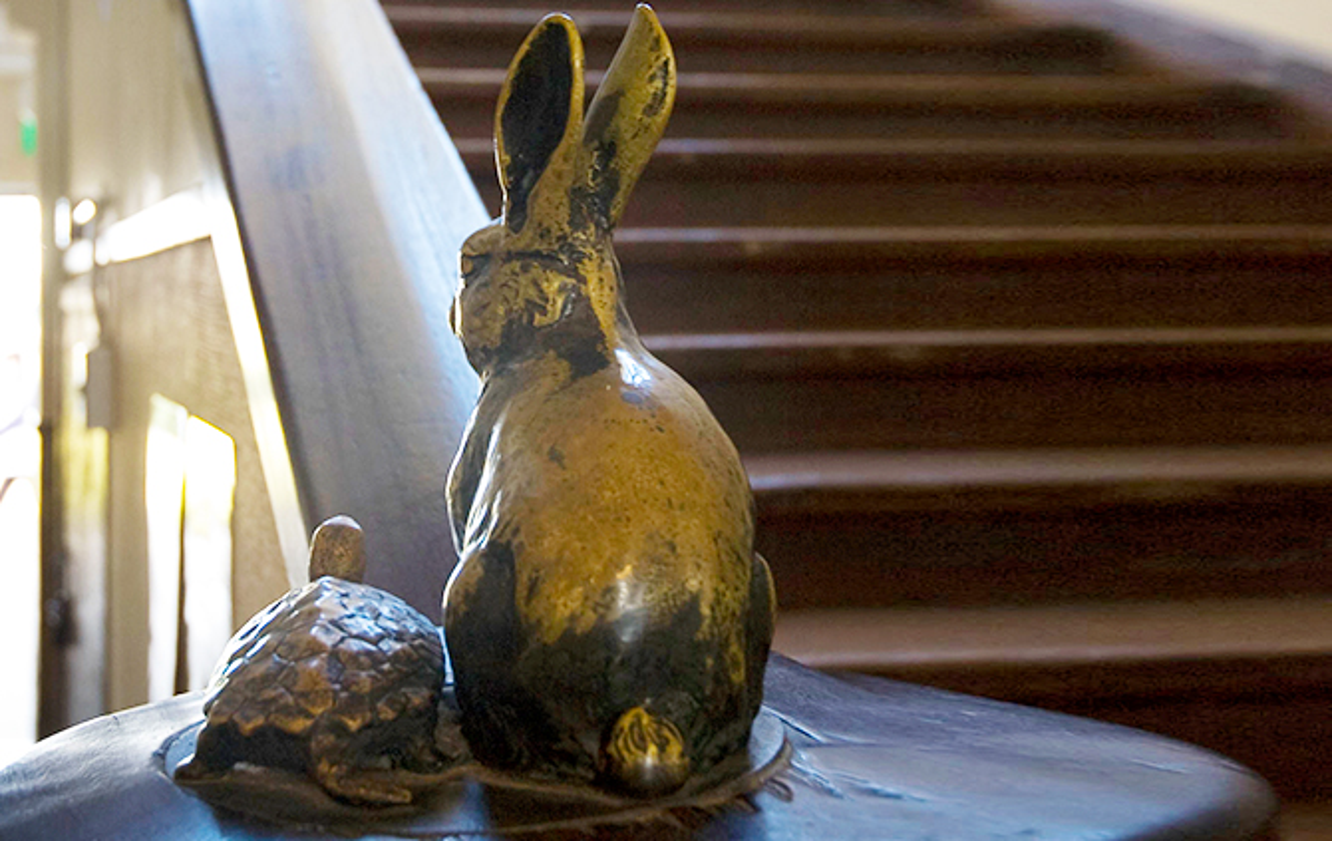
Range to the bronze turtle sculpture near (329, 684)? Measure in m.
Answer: Roughly 0.773 m.
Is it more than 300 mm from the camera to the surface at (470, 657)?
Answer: Yes.
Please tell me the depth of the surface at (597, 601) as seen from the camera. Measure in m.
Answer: Roughly 0.769 m.
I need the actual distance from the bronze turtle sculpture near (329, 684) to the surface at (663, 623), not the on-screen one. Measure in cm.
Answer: Roughly 12.2 cm.
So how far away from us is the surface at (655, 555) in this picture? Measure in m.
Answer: Roughly 0.780 m.
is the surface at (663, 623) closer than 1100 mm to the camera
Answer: Yes.
